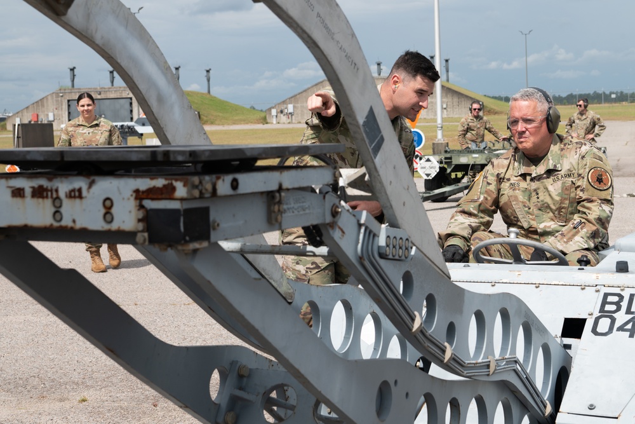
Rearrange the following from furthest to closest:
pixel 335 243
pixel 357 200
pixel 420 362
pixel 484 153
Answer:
pixel 484 153, pixel 420 362, pixel 357 200, pixel 335 243

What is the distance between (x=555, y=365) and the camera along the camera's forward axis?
11.8ft

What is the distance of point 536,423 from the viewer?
11.7 ft

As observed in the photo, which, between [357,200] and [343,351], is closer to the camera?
[357,200]

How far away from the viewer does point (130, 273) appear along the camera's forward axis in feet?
31.4

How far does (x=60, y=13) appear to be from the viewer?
6.81ft

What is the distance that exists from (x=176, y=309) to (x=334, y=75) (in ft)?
18.8

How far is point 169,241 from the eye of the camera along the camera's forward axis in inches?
67.9

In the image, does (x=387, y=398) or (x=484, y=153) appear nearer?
(x=387, y=398)

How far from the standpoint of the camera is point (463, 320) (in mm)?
2881

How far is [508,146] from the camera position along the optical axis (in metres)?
17.0

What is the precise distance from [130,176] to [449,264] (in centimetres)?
284

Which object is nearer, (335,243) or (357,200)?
(335,243)

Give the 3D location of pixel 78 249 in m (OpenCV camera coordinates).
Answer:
(-3.31, 0.52, 11.66)

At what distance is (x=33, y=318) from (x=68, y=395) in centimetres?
244

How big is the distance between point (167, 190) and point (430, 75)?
8.10 ft

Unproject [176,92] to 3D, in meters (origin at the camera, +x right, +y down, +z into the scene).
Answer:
(-0.44, -0.37, 2.60)

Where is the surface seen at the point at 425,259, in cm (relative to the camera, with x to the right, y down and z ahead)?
(34, 15, 263)

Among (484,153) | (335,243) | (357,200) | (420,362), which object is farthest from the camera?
(484,153)

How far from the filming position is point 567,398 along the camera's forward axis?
3.36 m

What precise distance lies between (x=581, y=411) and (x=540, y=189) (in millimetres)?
1941

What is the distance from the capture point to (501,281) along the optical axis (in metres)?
4.12

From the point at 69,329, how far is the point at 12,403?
1.96 m
